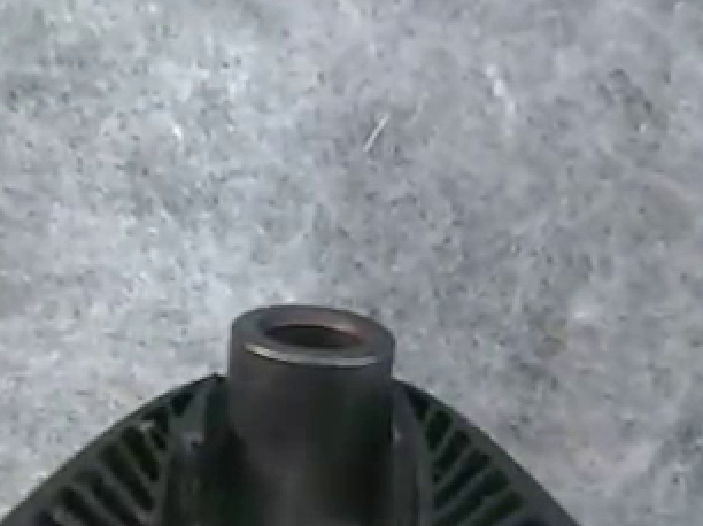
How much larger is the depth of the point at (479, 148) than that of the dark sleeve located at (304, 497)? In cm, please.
3.6cm

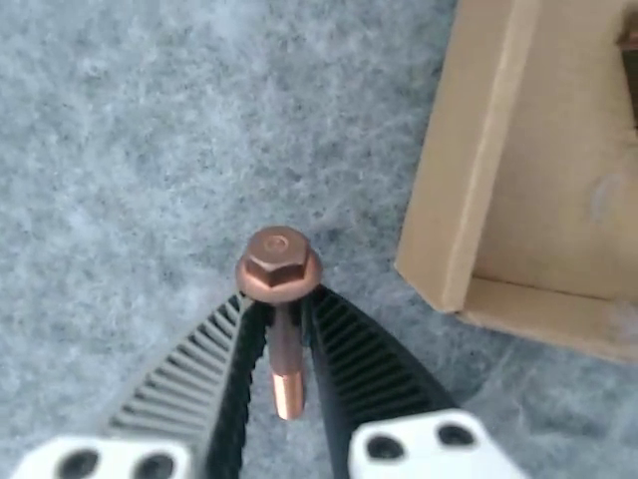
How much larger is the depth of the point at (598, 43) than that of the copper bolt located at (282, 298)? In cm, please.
2.1cm

